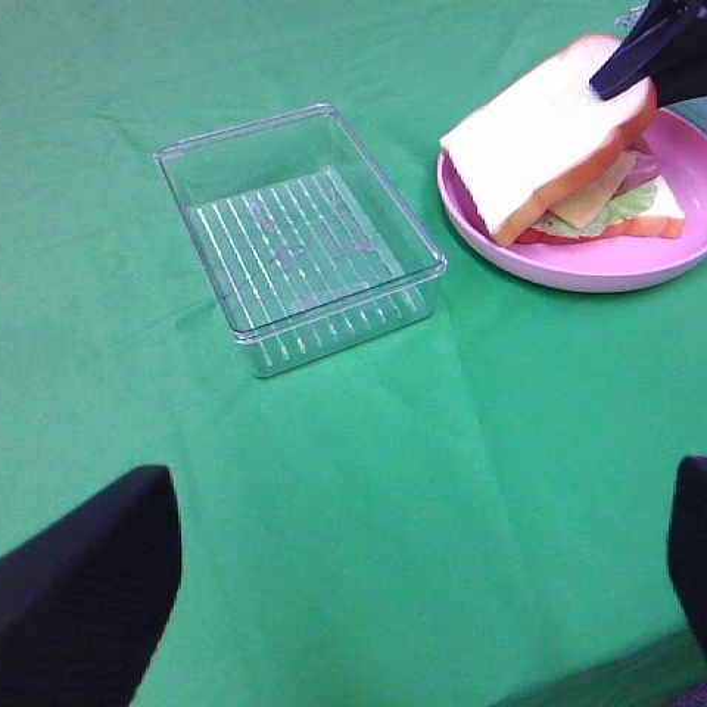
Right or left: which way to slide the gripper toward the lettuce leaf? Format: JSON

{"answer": "right"}

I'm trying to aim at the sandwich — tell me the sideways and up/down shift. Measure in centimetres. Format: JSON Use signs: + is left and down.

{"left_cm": -8.9, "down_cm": -0.2}

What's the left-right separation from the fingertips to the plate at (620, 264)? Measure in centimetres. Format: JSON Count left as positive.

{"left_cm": -14.1}

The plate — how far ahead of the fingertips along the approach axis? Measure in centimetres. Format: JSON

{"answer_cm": 37.5}

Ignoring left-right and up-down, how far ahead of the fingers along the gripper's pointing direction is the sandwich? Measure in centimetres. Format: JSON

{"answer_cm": 36.8}

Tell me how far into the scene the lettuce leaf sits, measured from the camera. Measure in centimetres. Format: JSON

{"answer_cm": 50.7}

